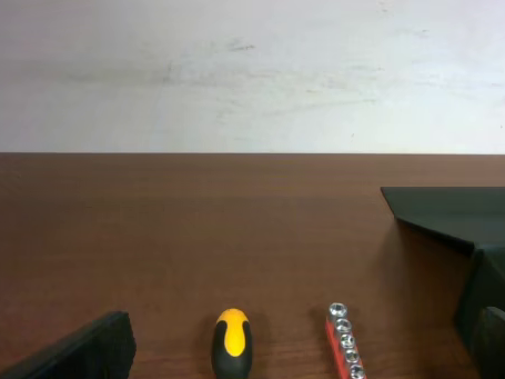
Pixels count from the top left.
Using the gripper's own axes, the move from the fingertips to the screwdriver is 0.051 m to the left, 0.129 m down and 0.111 m forward.
